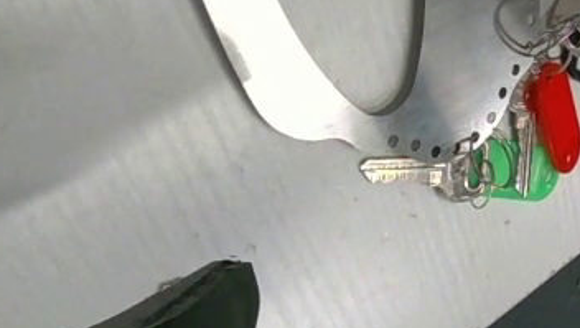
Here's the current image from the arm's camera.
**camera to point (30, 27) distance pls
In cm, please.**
~18.5 centimetres

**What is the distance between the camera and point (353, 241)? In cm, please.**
~24.5 centimetres

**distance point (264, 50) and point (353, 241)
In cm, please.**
~7.4 centimetres

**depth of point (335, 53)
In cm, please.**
~22.3 centimetres

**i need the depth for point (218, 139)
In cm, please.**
~21.4 centimetres

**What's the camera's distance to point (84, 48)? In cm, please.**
~19.1 centimetres

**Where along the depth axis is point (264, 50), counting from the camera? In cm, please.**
~21.0 centimetres

